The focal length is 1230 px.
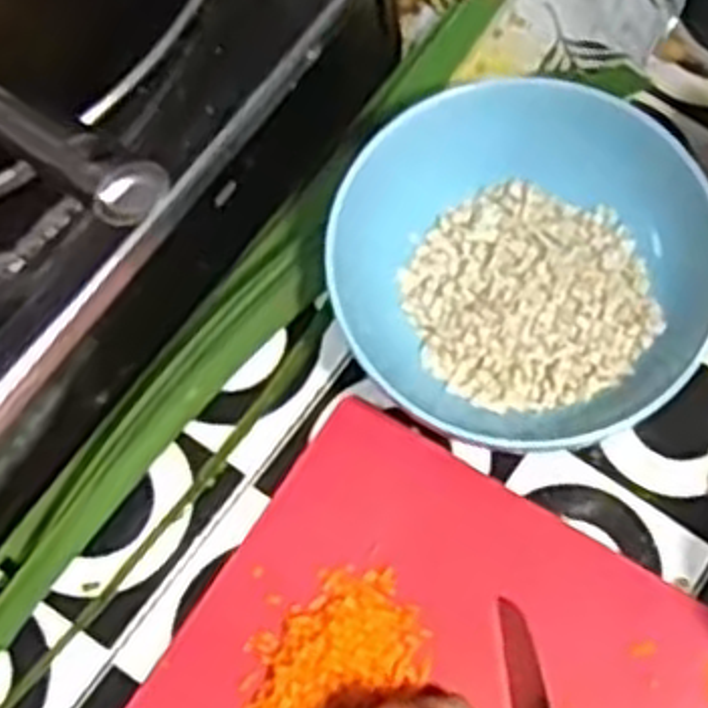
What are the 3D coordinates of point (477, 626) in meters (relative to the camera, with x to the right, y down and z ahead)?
(0.056, 0.123, 0.551)

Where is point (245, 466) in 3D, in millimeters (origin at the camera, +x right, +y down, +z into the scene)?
(-50, 54, 596)

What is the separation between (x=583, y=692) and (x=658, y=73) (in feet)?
1.04

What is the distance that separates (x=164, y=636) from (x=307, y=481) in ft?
0.31

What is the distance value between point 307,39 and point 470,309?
0.14m

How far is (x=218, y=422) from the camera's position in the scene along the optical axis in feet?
1.97

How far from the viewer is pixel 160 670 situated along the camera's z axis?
56.5cm

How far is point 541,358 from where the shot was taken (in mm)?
565

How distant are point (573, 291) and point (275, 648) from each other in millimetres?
211

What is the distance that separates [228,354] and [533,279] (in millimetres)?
146

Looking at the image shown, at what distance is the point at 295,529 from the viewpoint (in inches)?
22.73

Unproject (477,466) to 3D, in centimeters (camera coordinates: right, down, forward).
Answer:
(5.9, 5.4, 58.2)

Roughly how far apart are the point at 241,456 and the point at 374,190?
14.1cm

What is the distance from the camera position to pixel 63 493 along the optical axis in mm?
576

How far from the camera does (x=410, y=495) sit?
575 mm

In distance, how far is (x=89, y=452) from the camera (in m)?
0.58

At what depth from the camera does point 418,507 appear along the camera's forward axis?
572 mm

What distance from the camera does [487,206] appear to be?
59.3 cm
